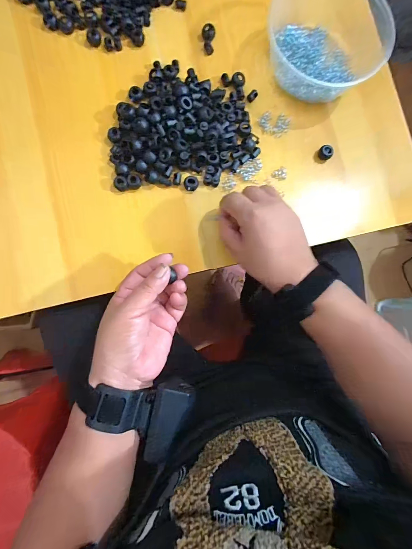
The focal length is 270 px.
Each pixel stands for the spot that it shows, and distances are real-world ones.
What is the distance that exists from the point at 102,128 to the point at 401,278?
936 millimetres

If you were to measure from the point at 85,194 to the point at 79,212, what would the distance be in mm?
24

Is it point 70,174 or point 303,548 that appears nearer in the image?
point 303,548

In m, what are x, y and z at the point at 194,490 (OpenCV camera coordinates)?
(-0.009, 0.165, 0.210)

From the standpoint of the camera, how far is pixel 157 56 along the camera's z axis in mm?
350

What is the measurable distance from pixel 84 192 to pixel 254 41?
297 millimetres

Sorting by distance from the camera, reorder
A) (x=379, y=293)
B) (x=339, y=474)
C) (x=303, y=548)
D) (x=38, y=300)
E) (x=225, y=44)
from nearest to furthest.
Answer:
(x=303, y=548) < (x=339, y=474) < (x=38, y=300) < (x=225, y=44) < (x=379, y=293)

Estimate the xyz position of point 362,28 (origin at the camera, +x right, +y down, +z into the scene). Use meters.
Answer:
(0.214, -0.337, 0.374)

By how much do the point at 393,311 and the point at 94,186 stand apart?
89.8cm

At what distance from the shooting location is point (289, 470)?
209 millimetres

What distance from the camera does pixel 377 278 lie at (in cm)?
88.2

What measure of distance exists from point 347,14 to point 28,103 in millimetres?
434

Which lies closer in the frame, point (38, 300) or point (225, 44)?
point (38, 300)

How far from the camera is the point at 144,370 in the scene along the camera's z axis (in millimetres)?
259

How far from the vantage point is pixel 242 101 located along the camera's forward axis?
34.8 cm

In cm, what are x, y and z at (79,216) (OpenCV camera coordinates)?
(-14.8, -6.8, 32.3)

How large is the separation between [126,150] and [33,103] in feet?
0.436

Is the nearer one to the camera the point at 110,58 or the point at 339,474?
the point at 339,474

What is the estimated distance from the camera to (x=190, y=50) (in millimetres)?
354

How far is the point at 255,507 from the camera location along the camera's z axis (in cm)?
21.1

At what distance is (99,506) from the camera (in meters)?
0.238

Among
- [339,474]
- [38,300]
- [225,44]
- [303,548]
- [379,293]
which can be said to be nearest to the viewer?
[303,548]

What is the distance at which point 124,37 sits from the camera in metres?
0.344
